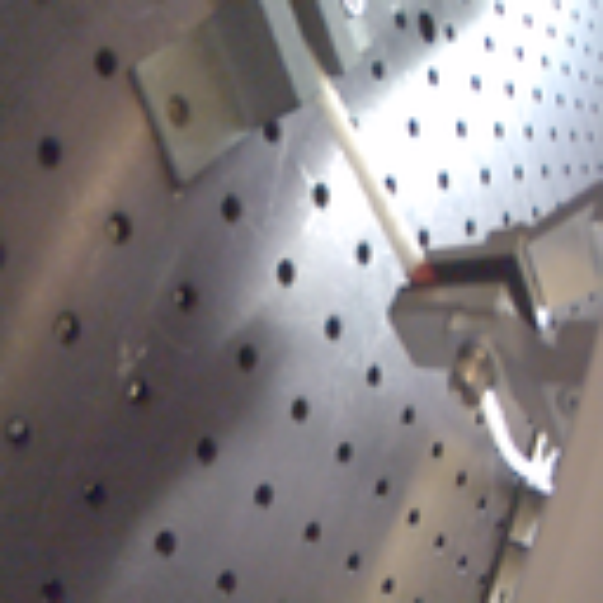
[INFO] sensor-to-point at column 468, row 115 distance: 0.225 metres
[INFO] lens-to-point at column 35, row 87 distance: 0.113 metres
[INFO] farther of the point at column 204, row 228 and the point at column 572, row 171: the point at column 572, row 171
[INFO] the point at column 468, row 115 to the point at column 289, row 233 straight line: 0.116 metres
[INFO] lens-to-point at column 228, row 525 distance: 0.152 metres
